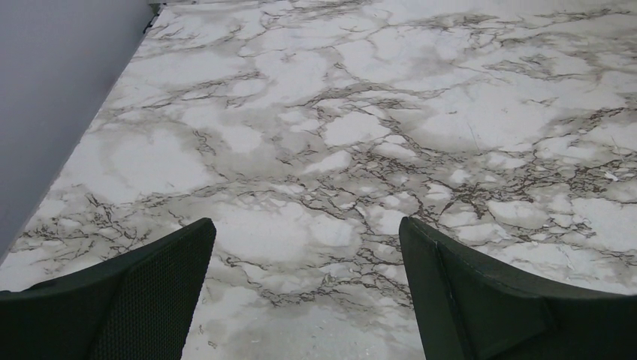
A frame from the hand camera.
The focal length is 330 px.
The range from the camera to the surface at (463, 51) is 34.8 cm.
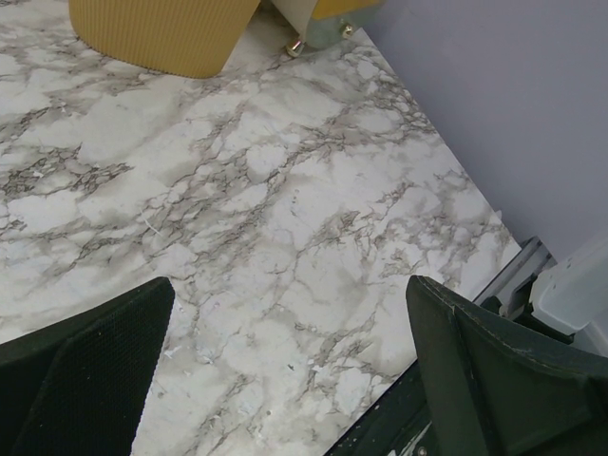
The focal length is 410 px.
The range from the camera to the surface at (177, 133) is 51.4 cm.
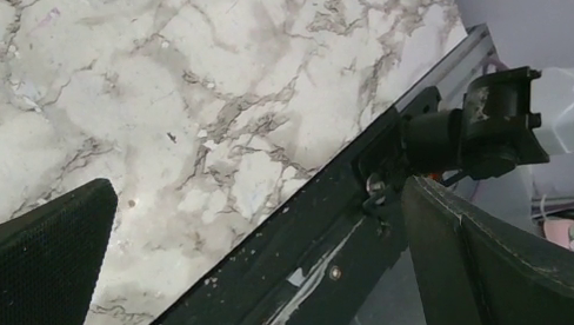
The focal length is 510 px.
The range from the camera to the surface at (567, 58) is 71.0 cm.
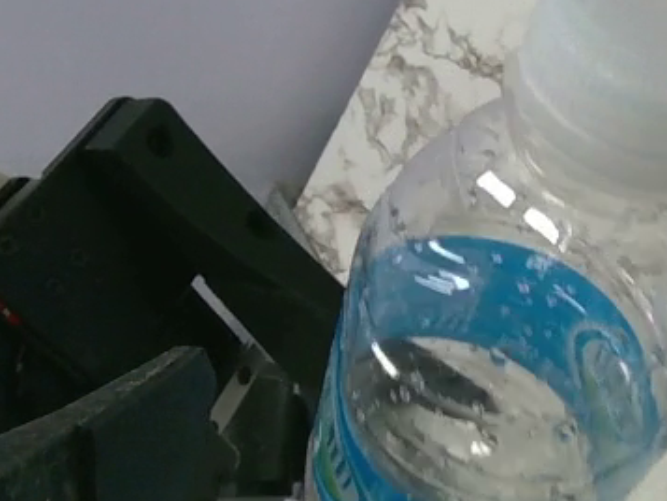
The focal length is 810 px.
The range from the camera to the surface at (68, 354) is 20.7 cm.
